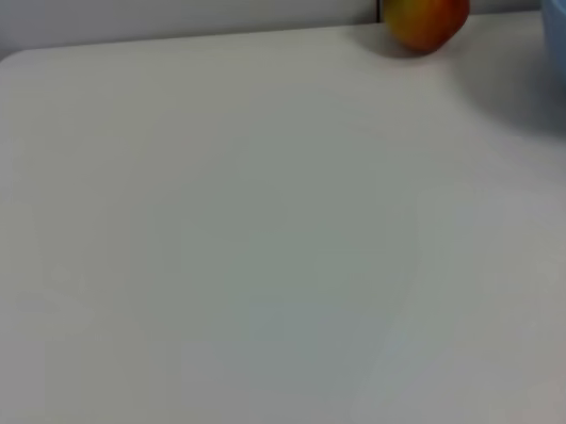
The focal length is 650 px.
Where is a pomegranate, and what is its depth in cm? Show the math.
Position in the image: (424, 19)
Endpoints: (387, 27), (461, 27)
Span in the image = 461 - 387 = 74 px
Real span ~ 6.3 cm
Distance from the camera = focal length * real span / span in the image = 650 * 6.3 / 74 = 55.3 cm
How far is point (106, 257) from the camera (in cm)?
45.0
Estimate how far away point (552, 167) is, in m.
0.482
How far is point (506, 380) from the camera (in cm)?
37.1
